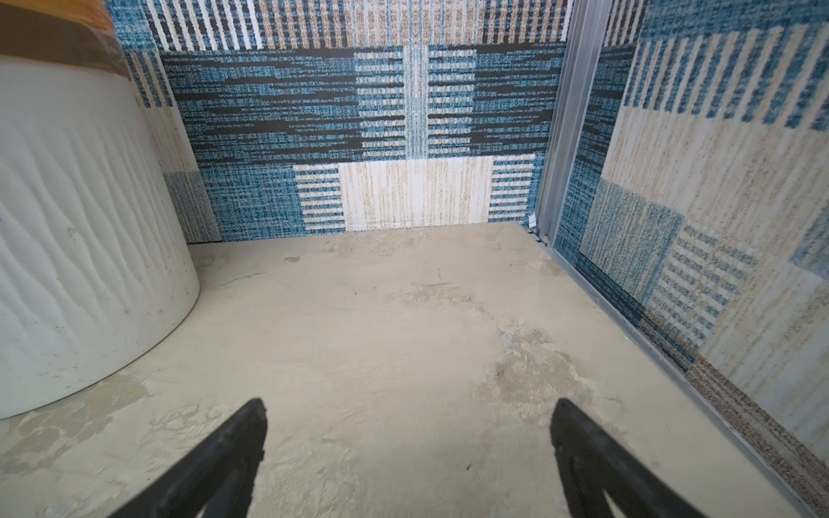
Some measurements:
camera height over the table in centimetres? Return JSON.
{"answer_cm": 21.7}
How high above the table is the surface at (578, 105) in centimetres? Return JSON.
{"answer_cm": 17.3}
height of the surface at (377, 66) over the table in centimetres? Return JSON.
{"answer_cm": 22.2}
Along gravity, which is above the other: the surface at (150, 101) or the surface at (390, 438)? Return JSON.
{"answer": "surface at (150, 101)"}
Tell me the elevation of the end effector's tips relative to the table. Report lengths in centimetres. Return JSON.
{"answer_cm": 12.5}
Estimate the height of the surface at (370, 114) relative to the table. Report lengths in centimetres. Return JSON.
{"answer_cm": 16.4}
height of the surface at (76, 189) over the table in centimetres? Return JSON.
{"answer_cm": 15.1}
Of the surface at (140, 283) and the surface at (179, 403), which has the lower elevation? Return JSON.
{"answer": "surface at (179, 403)"}
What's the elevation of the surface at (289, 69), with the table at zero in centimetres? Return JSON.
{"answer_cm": 22.0}
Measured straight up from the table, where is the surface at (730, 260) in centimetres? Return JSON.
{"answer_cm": 7.9}
